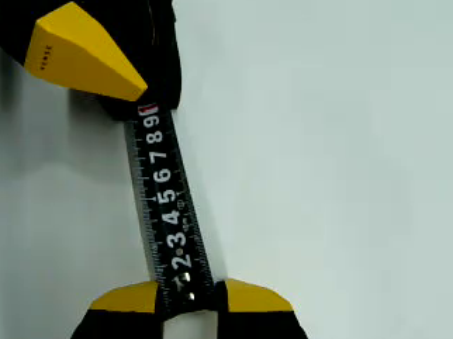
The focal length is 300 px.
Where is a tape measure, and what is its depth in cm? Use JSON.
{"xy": [175, 245], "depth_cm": 11.0}
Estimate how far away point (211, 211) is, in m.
0.135
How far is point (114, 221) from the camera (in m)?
0.135
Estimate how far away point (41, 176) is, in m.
0.146
